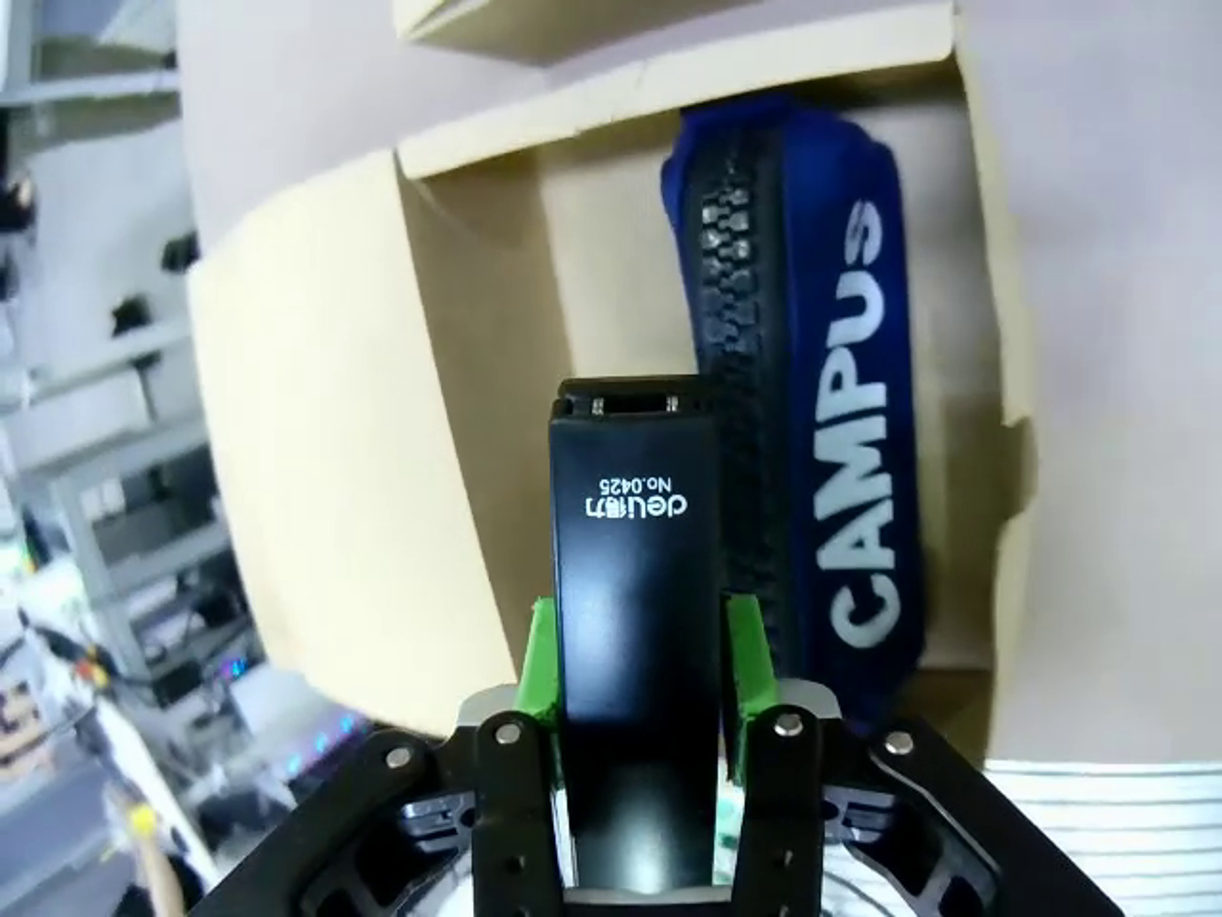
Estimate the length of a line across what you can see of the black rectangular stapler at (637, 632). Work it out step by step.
Real size ≈ 2.7 cm
Opposite edges: (557, 633), (720, 631)
Size in pixels = √((720 - 557)² + (633 - 631)²) = 163 px
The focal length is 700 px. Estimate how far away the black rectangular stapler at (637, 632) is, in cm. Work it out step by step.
Distance from the camera = focal length · real size / size in pixels = 700 · 2.7 / 163 = 11.6 cm
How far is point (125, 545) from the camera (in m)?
1.659
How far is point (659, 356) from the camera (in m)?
0.293
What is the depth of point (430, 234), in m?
0.236
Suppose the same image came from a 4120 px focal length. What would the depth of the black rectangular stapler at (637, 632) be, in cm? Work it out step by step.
Distance from the camera = focal length · real size / size in pixels = 4120 · 2.7 / 163 = 68.2 cm
